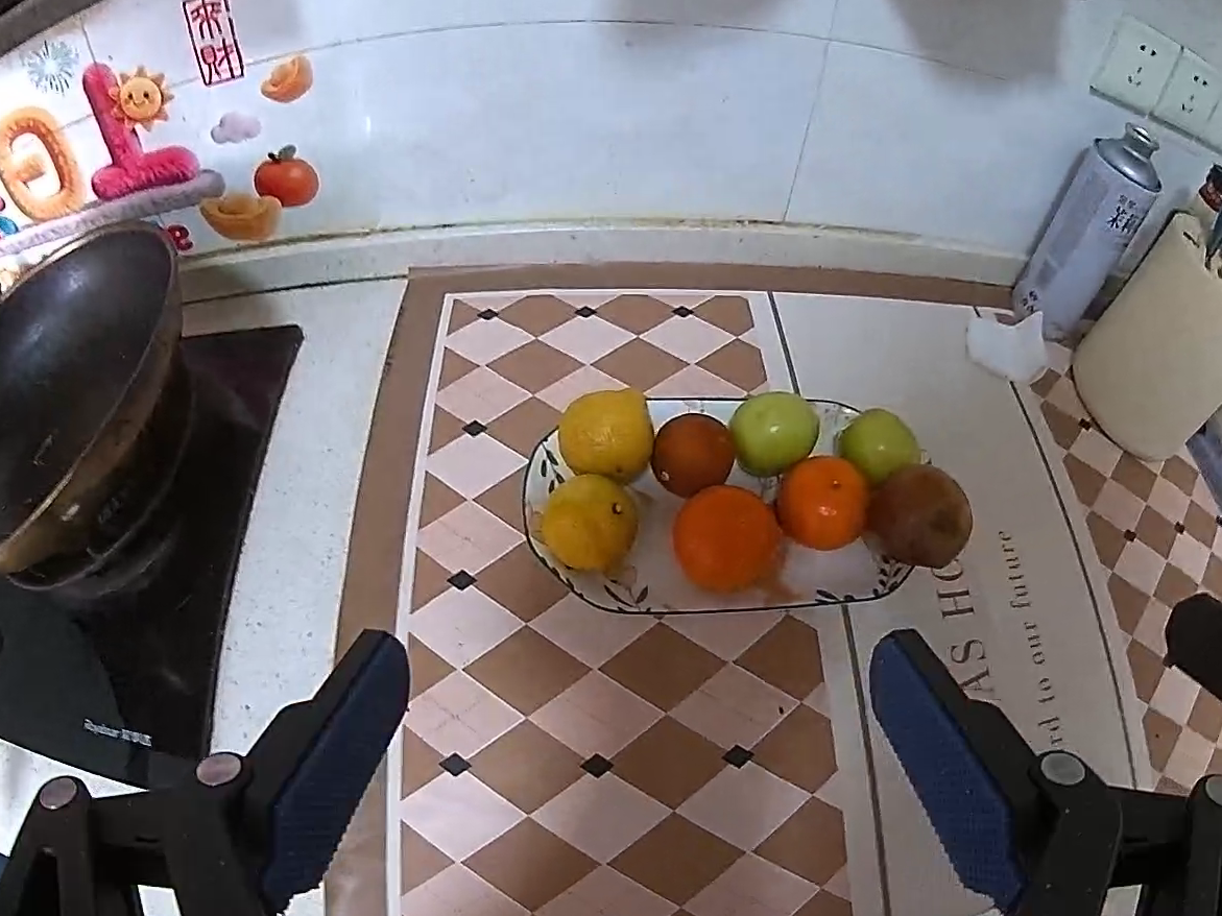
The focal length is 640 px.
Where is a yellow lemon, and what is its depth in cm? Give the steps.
Location: (605, 437)
Edges: (558, 436), (653, 436)
Apparent span = 653 − 558 = 95 px
Physical span ≈ 6.0 cm
Depth = focal length × physical span ÷ apparent span = 640 × 6.0 ÷ 95 = 40.4 cm
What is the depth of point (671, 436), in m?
0.409
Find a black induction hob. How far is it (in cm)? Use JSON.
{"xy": [106, 687], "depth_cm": 32.7}
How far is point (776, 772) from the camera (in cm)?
34.9
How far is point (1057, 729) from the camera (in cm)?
35.9
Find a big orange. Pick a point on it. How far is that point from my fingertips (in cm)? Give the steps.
Where the fingertips would meet: pixel (635, 623), depth ≈ 13.1 cm
Big orange: pixel (726, 540), depth ≈ 37.4 cm
Ahead = object depth − fingertip depth = 37.4 − 13.1 = 24.3 cm
Right of the fingertips ≈ 5.3 cm
Down from the fingertips ≈ 1.5 cm
Distance = √(ahead² + right² + down²) = √(24.3² + 5.3² + 1.5²) = 24.9 cm
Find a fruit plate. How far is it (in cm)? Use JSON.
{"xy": [854, 574], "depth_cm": 40.9}
